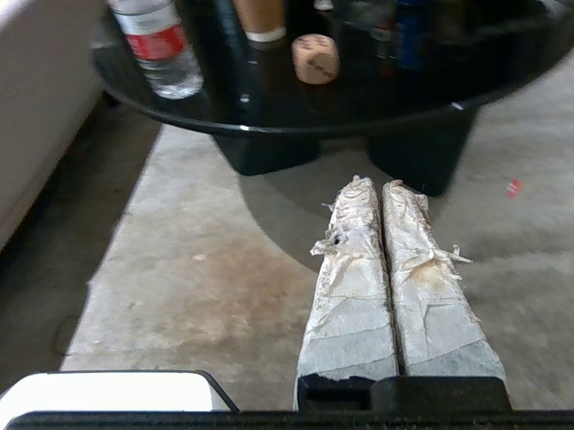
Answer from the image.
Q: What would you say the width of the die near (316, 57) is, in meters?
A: 0.063 m.
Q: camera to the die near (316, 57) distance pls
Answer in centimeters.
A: 50.5 cm.
